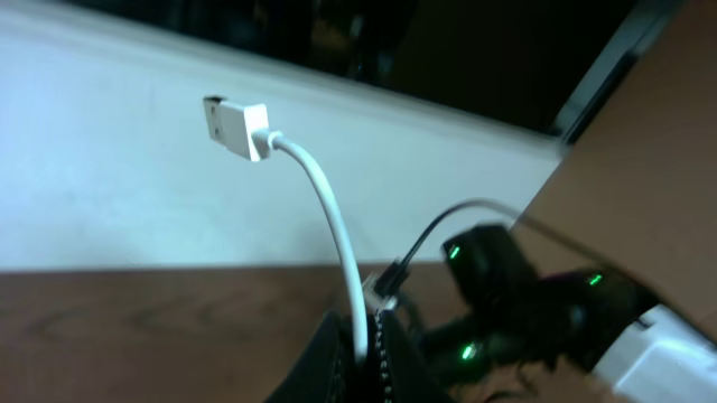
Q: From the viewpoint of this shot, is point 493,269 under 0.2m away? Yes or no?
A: no
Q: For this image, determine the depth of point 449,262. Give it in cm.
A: 36.0cm
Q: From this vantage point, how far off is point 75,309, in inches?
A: 20.5in
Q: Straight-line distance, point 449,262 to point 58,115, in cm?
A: 47.8cm
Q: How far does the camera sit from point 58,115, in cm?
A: 42.5cm
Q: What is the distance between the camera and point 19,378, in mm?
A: 434mm
